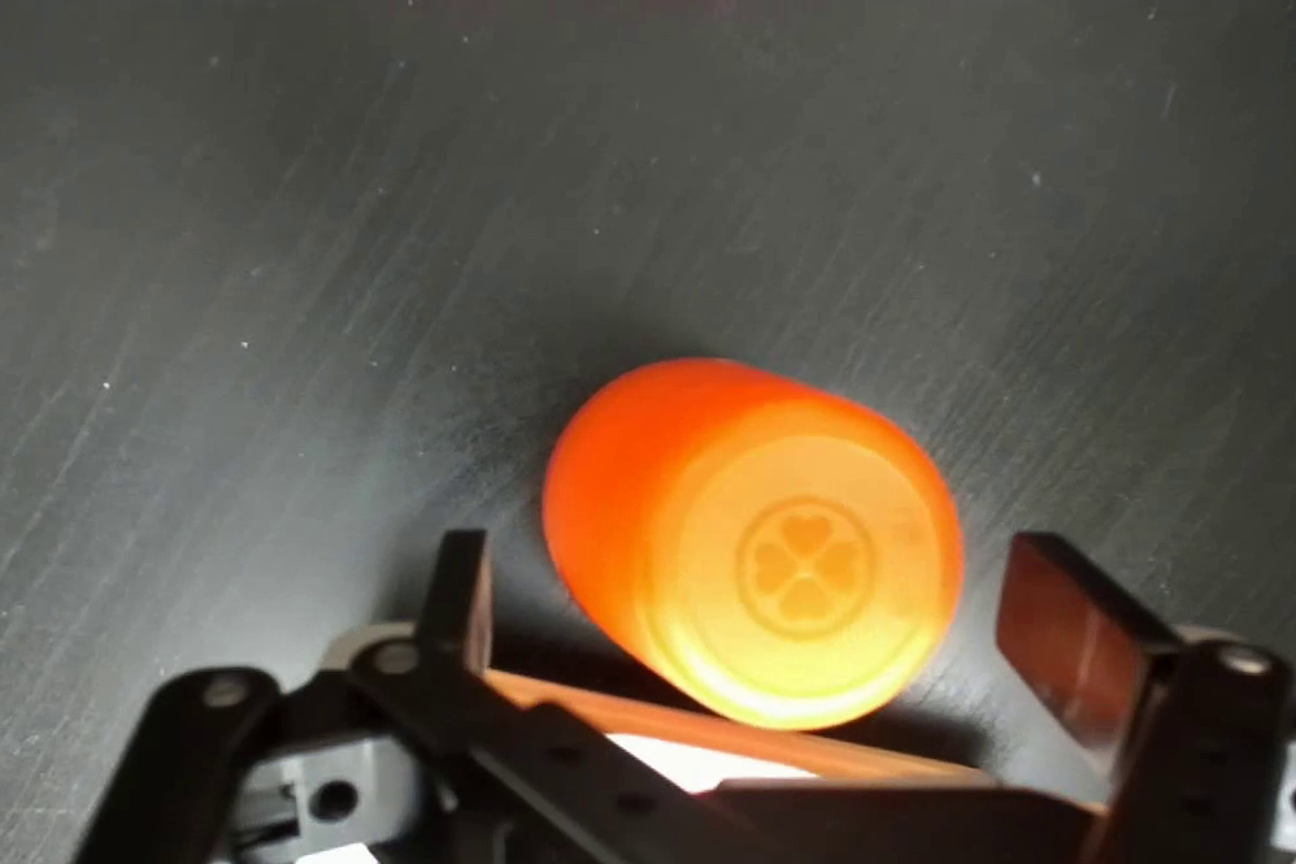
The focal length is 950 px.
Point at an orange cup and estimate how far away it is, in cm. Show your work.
Location: (755, 530)
Edge pixels: (657, 672), (847, 401)
Apparent span = sqrt((847 - 657)**2 + (672 - 401)**2) = 331 px
True span ~ 5.6 cm
Distance from the camera = focal length * true span / apparent span = 950 * 5.6 / 331 = 16.1 cm
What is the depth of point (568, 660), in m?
0.265
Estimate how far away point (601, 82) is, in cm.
25.4
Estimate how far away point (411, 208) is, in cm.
25.2
